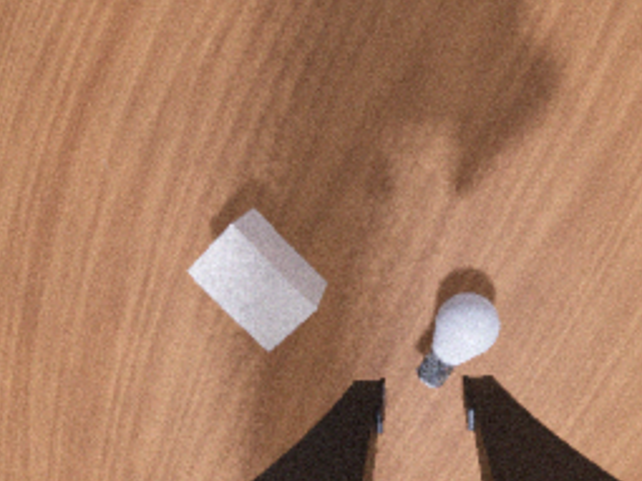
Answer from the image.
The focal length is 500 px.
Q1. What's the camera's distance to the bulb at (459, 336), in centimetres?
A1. 18.5 centimetres

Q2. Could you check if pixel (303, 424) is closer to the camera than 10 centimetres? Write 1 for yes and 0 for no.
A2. 0

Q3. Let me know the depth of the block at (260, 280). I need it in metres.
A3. 0.188 metres

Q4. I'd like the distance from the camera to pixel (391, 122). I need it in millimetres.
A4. 193 millimetres

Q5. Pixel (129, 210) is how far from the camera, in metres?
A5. 0.221 metres

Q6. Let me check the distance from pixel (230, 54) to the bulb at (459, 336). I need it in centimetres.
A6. 14.6 centimetres

